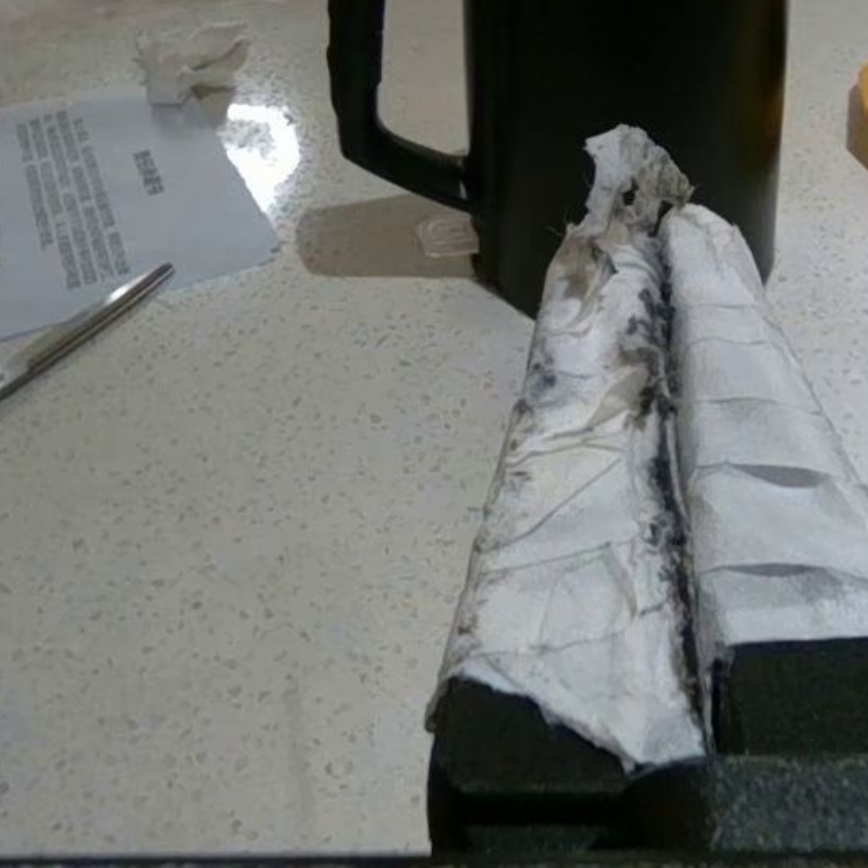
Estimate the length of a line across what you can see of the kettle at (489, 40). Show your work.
True size ≈ 17.7 cm
Edge pixels: (328, 17), (784, 83)
Apparent size = √((784 − 328)² + (83 − 17)²) = 461 px
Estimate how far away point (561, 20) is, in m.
0.374
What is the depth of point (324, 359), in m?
0.444
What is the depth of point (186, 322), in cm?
46.3
